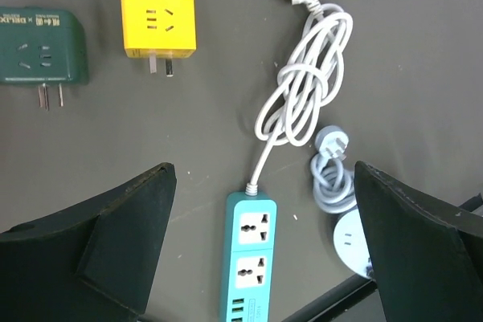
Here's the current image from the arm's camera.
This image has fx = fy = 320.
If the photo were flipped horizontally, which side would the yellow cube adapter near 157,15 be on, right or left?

Right.

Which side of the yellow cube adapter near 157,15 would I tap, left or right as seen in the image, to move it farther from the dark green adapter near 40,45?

Left.

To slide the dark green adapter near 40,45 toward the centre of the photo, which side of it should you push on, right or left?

Left.

